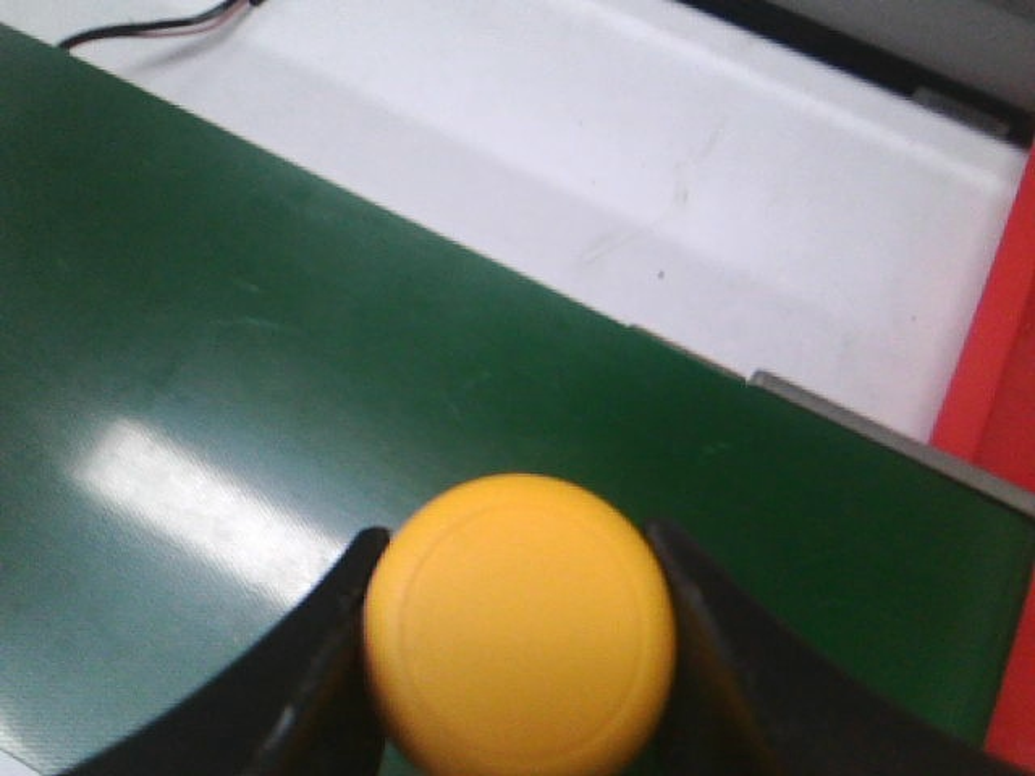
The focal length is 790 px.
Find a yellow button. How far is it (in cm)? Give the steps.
Pixel: (519, 634)
Opposite edges: (366, 625), (673, 625)
Size in pixels = 673 - 366 = 307 px
True size: about 3.5 cm
Distance = focal length * true size / size in pixels = 790 * 3.5 / 307 = 9.0 cm
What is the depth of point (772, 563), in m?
0.181
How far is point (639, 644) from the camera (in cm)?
8.7
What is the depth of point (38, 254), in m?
0.202
